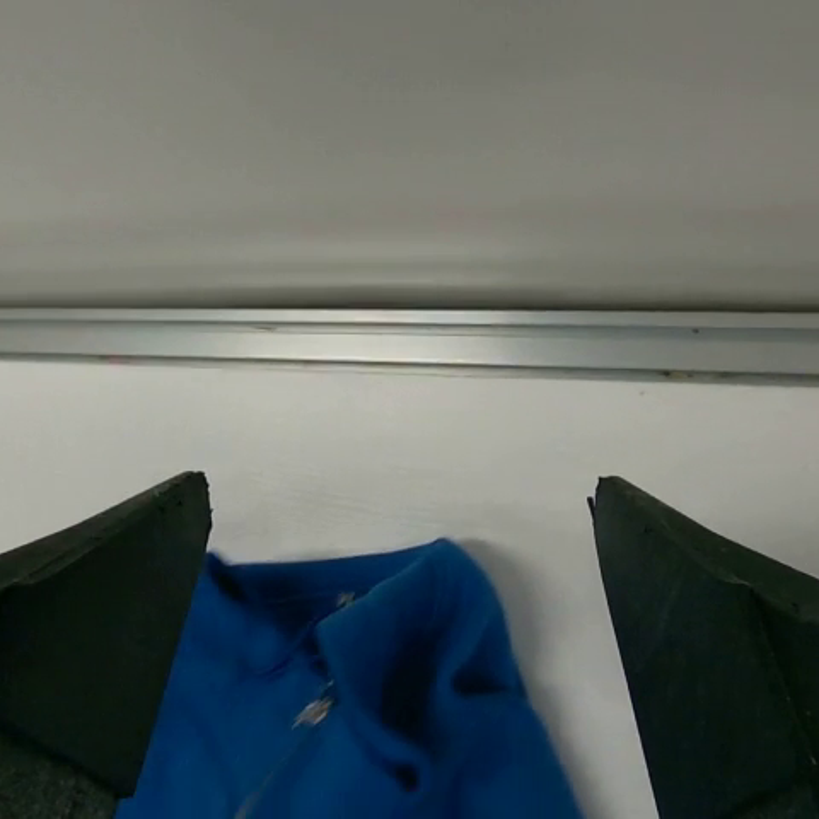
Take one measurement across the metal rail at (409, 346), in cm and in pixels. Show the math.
Real size ≈ 3.9 cm
Endpoints: (409, 366), (410, 311)
Size in pixels = √((410 - 409)² + (366 - 311)²) = 55 px
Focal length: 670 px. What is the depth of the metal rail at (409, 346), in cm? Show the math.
Distance from the camera = focal length × real size / size in pixels = 670 × 3.9 / 55 = 47.5 cm
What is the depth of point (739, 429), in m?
0.39
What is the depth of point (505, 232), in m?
0.35
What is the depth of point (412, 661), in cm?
32.7
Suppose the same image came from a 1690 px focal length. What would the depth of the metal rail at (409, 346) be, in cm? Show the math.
Distance from the camera = focal length × real size / size in pixels = 1690 × 3.9 / 55 = 119.8 cm
